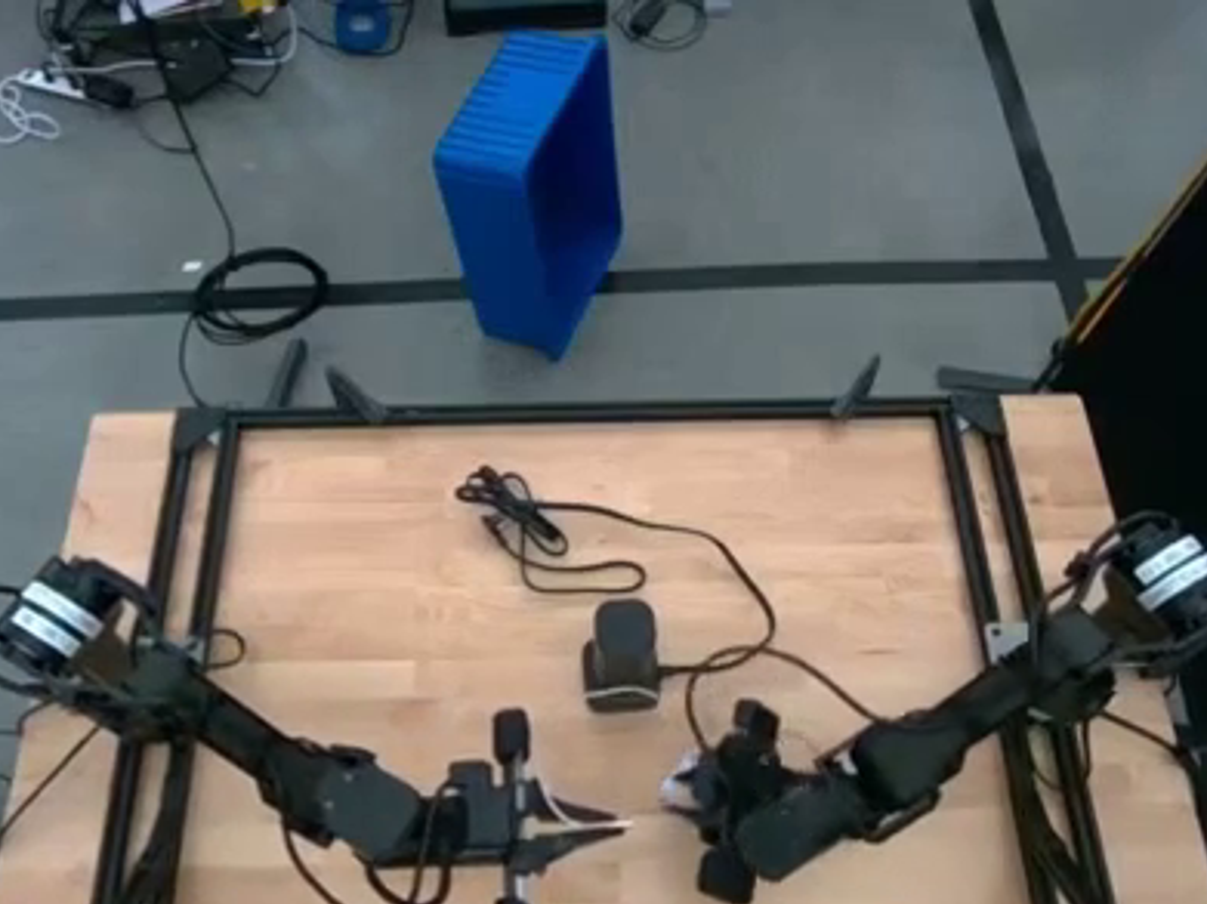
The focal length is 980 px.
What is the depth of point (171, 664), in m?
0.684
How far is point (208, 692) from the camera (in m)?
0.707
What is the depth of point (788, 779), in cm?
86.6
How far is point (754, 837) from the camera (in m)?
0.787
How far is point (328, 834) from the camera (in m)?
0.757
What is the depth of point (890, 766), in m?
0.786
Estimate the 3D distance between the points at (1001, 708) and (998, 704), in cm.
0.3
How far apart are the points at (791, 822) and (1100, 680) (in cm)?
33.8
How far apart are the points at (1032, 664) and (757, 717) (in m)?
0.281
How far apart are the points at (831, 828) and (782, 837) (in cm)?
4.5
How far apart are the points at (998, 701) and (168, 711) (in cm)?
59.5
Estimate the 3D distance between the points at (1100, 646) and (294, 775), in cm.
59.8
